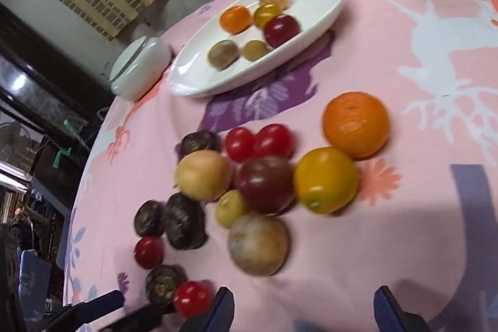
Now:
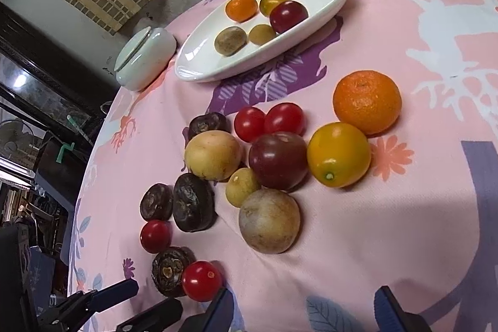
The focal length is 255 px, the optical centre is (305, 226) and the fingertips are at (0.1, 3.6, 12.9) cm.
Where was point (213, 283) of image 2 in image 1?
[203, 302]
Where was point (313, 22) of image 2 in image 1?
[305, 38]
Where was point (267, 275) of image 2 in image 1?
[255, 297]
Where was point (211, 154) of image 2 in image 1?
[200, 176]
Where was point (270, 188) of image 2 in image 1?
[258, 212]
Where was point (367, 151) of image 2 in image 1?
[354, 176]
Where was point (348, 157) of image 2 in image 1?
[334, 184]
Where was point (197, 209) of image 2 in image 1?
[187, 229]
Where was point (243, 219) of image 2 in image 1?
[231, 243]
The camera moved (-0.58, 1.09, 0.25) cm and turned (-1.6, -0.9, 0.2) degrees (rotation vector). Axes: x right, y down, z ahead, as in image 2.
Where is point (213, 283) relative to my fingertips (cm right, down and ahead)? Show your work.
Match in image 1: (203, 302)
Lens distortion: too large to triangulate
Estimated depth: about 16.8 cm
Right of the camera: about -6.5 cm
Down from the camera: about 4.0 cm
From the fingertips = (right, down, depth) - fingertips = (-6.5, 4.0, 16.8) - (0.1, 3.6, 12.9) = (-6.6, 0.4, 3.9) cm
Between the fingers? no
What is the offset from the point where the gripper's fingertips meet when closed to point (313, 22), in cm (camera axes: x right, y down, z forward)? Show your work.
Match in image 1: (305, 38)
Lens distortion: too large to triangulate
Estimated depth: about 17.6 cm
Right of the camera: about 0.7 cm
Down from the camera: about -18.4 cm
From the fingertips = (right, down, depth) - fingertips = (0.7, -18.4, 17.6) - (0.1, 3.6, 12.9) = (0.6, -22.0, 4.7) cm
Between the fingers? no
